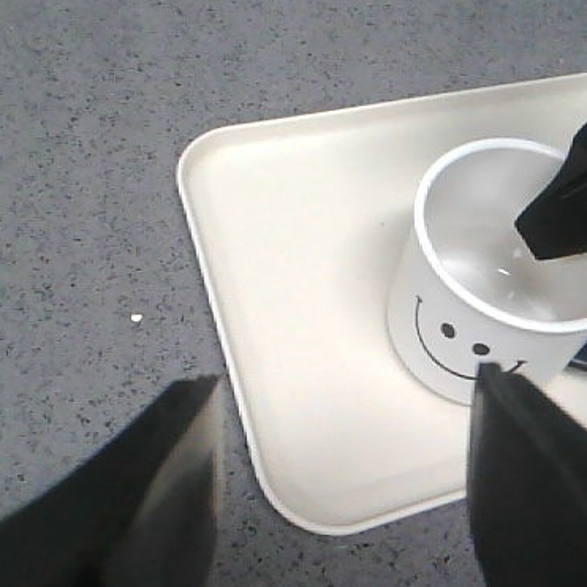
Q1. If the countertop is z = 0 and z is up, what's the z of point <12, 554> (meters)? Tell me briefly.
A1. Relative to the countertop, the height of point <12, 554> is 0.246 metres.

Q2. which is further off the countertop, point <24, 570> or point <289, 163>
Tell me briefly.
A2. Of point <24, 570> and point <289, 163>, point <24, 570> is higher.

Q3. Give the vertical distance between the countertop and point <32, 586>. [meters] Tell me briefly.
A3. Point <32, 586> is 0.250 metres above the countertop.

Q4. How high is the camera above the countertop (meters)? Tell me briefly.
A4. The lens's height over the countertop is 0.323 metres.

